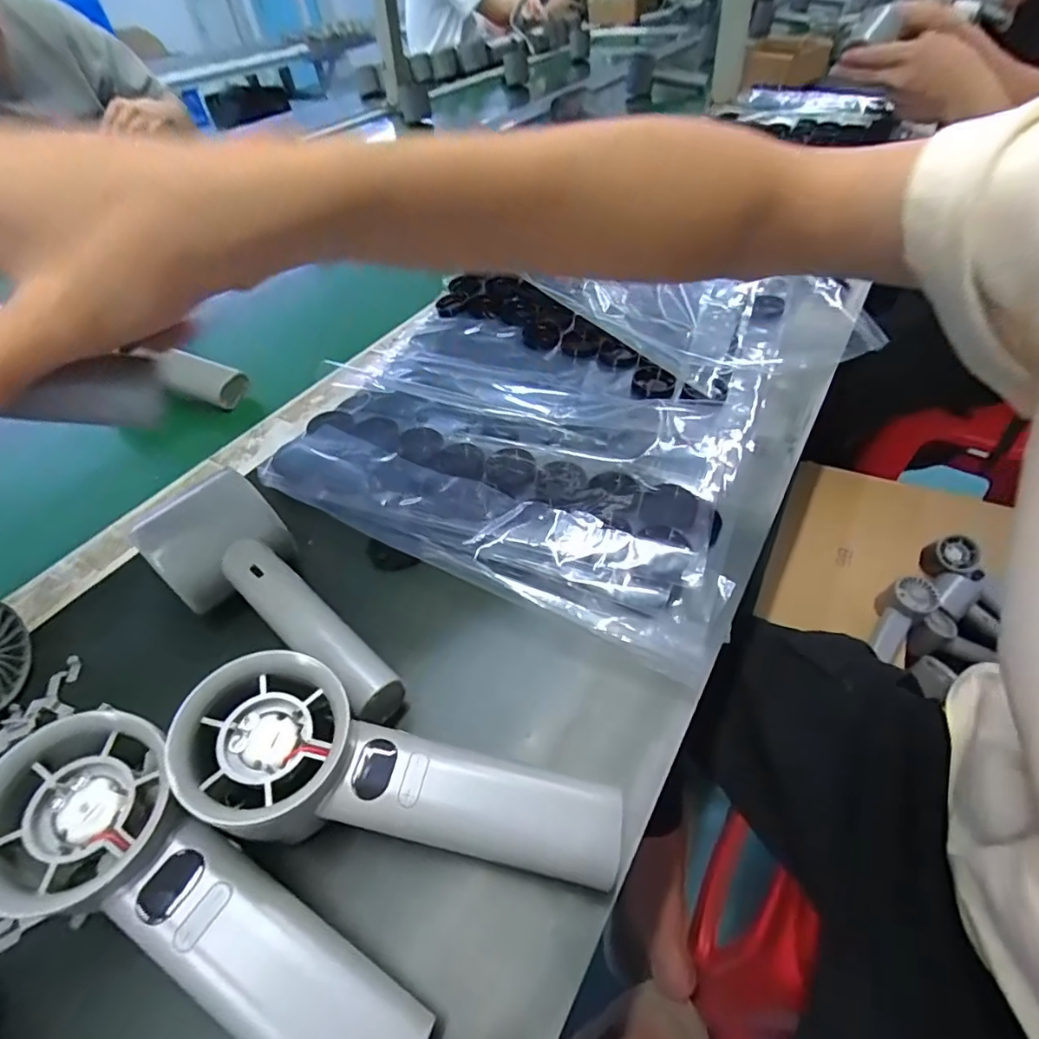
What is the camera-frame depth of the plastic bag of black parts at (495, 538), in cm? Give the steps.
Edge pixels: (316, 416), (725, 603)
Actual span parallel to the image plane ≈ 26.3 cm
Span in pixels = √((725 − 316)² + (603 − 416)²) = 450 px
Focal length ≈ 530 px
Depth = focal length × actual span / span in pixels = 530 × 26.3 / 450 = 31.0 cm
